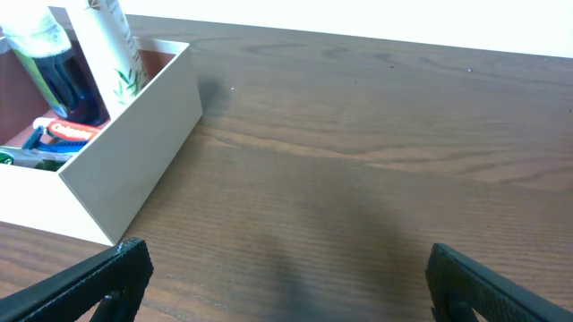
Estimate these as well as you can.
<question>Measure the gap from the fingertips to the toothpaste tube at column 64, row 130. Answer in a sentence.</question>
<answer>Right now, the toothpaste tube at column 64, row 130 is 32.3 centimetres from the gripper tips.</answer>
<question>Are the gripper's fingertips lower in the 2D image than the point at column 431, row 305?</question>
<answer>No.</answer>
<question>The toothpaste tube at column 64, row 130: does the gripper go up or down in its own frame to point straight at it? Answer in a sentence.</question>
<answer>For pointing at the toothpaste tube at column 64, row 130, the required vertical shift in gripper coordinates is down.</answer>
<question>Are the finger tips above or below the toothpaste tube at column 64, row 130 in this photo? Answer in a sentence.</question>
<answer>In the photo, the finger tips are below the toothpaste tube at column 64, row 130.</answer>
